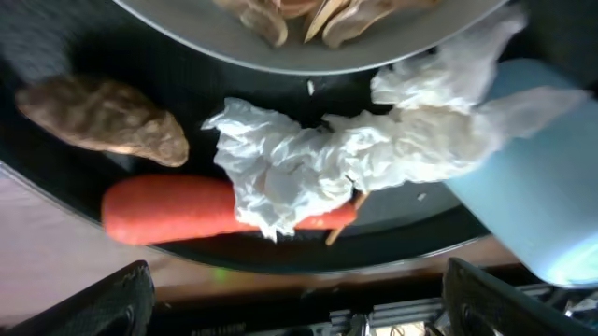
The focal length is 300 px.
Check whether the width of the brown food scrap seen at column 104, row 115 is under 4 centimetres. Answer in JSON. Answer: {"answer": true}
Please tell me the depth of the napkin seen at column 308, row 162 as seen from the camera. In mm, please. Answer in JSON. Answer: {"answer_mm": 146}
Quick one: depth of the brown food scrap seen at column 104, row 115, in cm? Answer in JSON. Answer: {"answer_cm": 11.1}
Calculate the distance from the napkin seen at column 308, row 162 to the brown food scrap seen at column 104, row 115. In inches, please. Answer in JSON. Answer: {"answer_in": 3.4}
